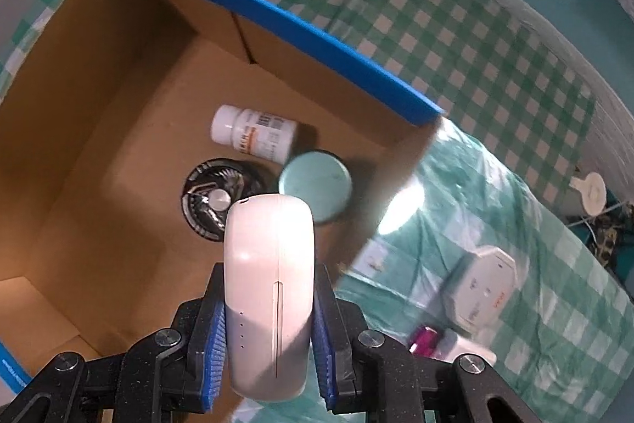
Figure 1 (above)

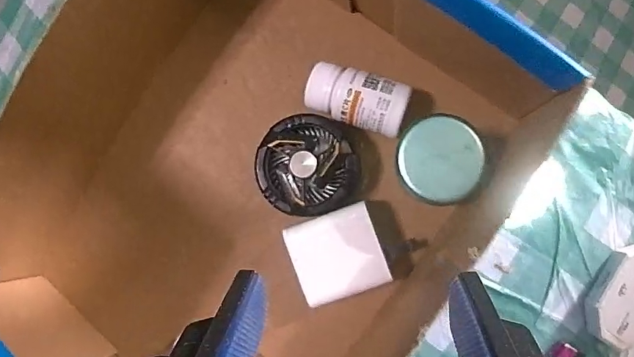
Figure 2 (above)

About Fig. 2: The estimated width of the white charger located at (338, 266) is 5.0 centimeters.
